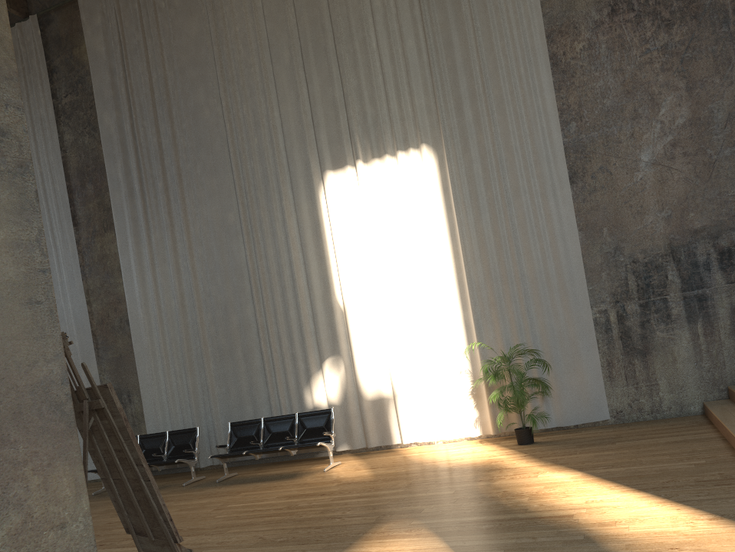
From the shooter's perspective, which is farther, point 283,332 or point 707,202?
point 283,332

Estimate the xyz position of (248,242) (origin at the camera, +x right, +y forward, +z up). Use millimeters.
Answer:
(-1956, 11216, 540)

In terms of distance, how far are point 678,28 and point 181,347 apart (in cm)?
885

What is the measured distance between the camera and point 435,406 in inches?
394

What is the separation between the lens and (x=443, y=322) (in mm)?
10008

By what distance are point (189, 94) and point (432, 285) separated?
5.34m

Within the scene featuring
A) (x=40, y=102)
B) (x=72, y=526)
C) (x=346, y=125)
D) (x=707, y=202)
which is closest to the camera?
(x=72, y=526)

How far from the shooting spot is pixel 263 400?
11.0 m

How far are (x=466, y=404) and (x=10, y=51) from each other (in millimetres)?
7673

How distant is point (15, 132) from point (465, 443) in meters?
7.74

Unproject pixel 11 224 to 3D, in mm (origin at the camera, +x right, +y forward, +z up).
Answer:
(-1645, 3167, 233)

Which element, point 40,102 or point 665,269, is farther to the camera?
point 40,102

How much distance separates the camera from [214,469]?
37.3ft

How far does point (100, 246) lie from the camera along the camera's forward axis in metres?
12.5

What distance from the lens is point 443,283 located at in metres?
10.0

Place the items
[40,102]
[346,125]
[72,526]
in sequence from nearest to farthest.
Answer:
1. [72,526]
2. [346,125]
3. [40,102]

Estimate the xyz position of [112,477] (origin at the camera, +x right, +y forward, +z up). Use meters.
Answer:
(-1.51, 3.86, -1.18)

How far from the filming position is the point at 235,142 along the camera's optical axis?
1147 centimetres

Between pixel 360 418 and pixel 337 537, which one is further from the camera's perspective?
pixel 360 418

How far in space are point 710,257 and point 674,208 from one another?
0.80 m

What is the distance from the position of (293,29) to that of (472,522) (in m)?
8.54

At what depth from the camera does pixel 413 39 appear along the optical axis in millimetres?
10445

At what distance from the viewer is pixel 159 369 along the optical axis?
11.8m
